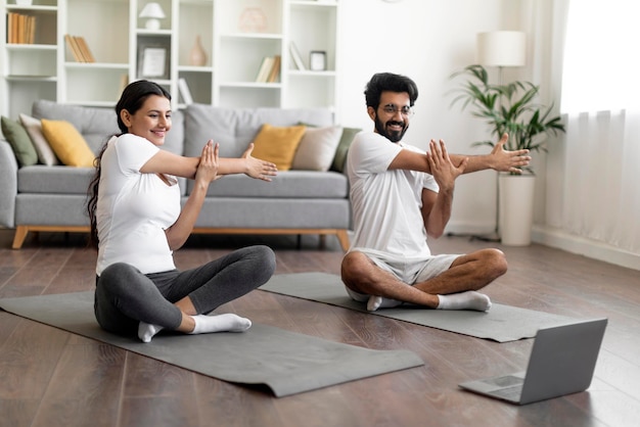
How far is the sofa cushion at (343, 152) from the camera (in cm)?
600.0
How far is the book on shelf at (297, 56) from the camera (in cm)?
702.3
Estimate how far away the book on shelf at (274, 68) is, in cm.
706.2
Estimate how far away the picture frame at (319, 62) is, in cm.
715.2
